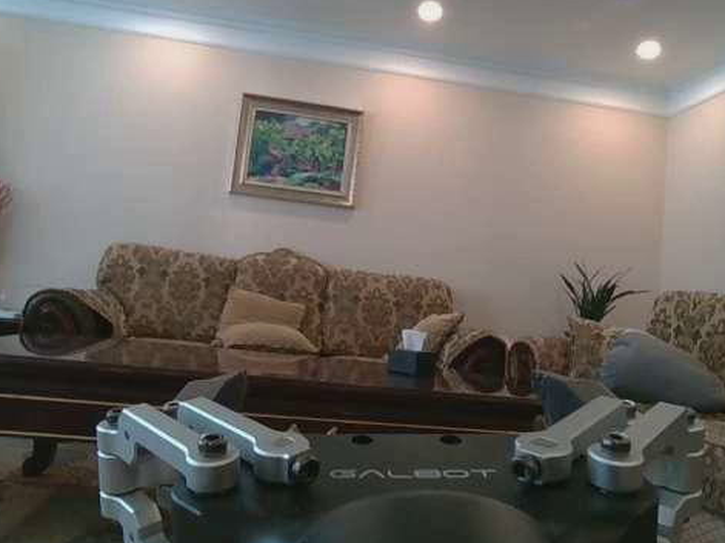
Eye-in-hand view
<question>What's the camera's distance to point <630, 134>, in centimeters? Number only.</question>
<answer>424.3</answer>
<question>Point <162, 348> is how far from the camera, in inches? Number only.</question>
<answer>84.5</answer>
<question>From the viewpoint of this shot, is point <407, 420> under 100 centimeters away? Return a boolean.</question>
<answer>false</answer>
